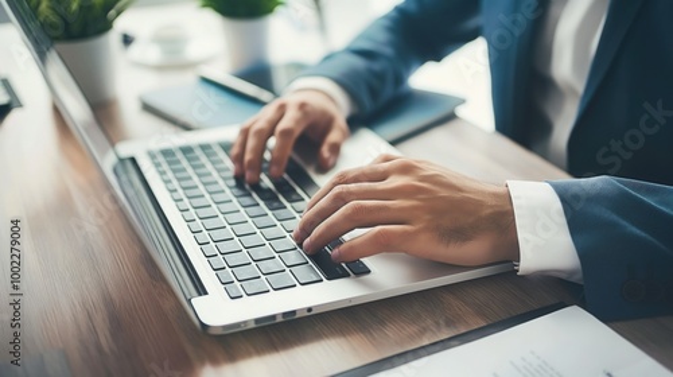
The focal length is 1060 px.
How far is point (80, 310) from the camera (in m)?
0.819
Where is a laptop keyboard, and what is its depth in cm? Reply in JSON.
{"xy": [246, 221], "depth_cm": 90.5}
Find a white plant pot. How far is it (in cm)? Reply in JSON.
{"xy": [90, 65], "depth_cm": 117.9}
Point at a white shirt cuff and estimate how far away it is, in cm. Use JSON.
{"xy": [543, 232], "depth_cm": 84.9}
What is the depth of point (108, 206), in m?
0.956
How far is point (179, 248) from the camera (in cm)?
86.3
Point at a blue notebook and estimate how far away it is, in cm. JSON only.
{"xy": [240, 108], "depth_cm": 117.3}
